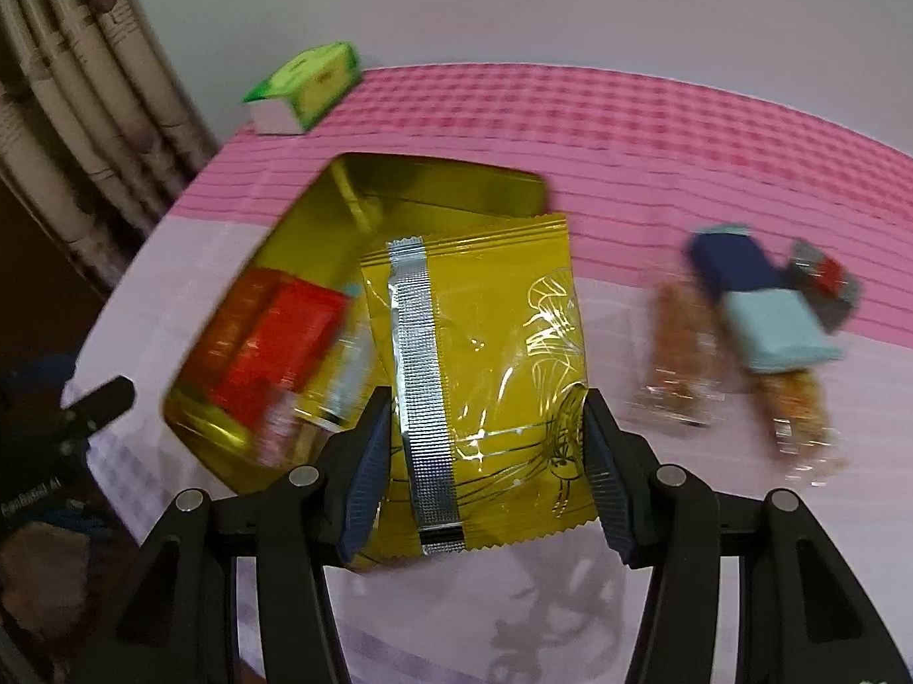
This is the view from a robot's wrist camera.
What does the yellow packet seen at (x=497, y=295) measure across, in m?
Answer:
I'd estimate 0.052 m.
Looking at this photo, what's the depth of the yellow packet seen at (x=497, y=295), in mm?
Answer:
It's 118 mm away.
